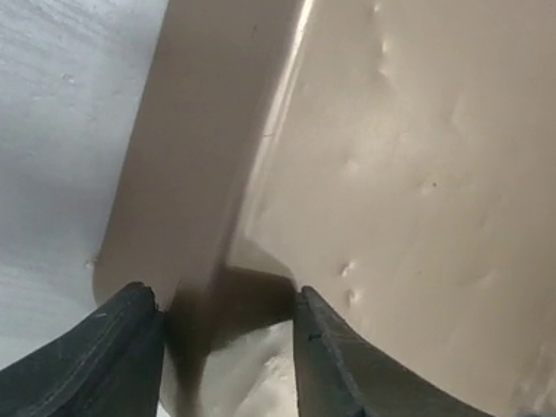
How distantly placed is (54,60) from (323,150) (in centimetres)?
7.9

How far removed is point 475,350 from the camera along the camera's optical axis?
0.19 meters

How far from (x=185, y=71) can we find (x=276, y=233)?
0.169ft

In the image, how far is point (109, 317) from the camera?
0.12m

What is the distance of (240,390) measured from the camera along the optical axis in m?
0.14

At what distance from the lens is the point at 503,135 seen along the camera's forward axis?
16.5 cm

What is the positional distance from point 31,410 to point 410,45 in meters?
0.11

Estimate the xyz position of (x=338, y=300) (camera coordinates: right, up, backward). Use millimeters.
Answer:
(14, -22, -151)

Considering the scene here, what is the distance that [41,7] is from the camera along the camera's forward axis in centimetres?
15.9

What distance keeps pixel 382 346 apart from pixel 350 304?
0.064 ft

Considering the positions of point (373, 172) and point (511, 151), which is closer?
point (373, 172)

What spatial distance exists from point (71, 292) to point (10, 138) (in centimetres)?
5.1

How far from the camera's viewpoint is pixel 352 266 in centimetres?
15.0

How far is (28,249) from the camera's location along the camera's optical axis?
0.18 metres

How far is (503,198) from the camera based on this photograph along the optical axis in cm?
17.4

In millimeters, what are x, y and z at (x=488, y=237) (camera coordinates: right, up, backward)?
(58, -8, -177)

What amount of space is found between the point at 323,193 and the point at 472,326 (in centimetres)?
7.4

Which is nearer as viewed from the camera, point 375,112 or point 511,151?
point 375,112

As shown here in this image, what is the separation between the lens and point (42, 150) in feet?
0.56

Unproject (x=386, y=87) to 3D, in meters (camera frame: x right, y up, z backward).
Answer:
(0.024, 0.026, -0.140)

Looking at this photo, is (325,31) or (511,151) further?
(511,151)

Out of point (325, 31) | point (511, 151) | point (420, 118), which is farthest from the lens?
point (511, 151)

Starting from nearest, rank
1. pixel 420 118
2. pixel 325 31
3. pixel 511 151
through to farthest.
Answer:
1. pixel 325 31
2. pixel 420 118
3. pixel 511 151
